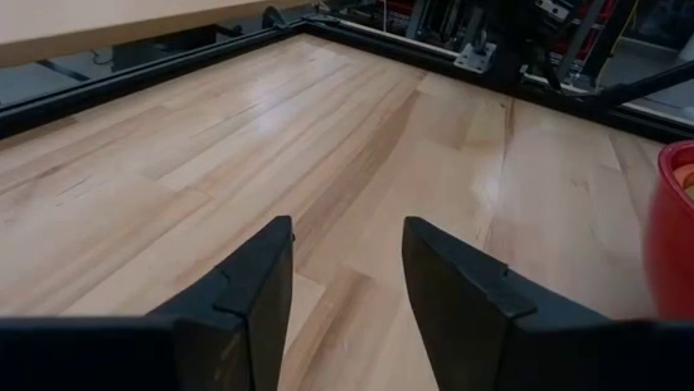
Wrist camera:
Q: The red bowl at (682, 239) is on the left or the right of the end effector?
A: right
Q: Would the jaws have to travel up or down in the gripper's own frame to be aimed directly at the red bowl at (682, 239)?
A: down
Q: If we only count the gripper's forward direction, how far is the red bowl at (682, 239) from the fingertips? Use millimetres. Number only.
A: 94
